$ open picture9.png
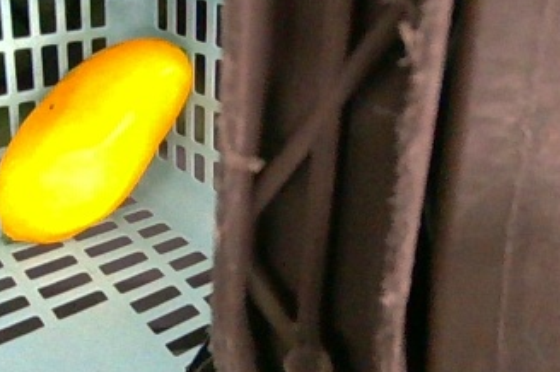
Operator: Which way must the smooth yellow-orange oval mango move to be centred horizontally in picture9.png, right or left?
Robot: right
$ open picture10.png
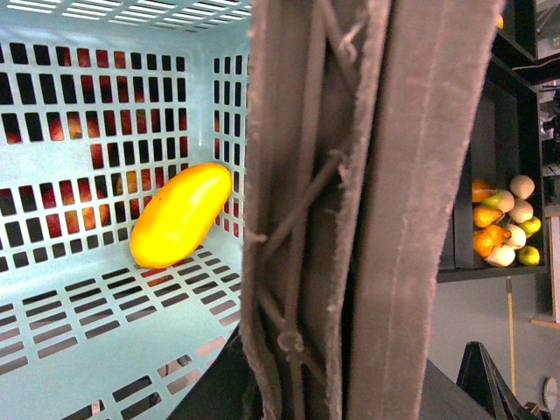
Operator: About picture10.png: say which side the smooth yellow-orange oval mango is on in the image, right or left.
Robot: left
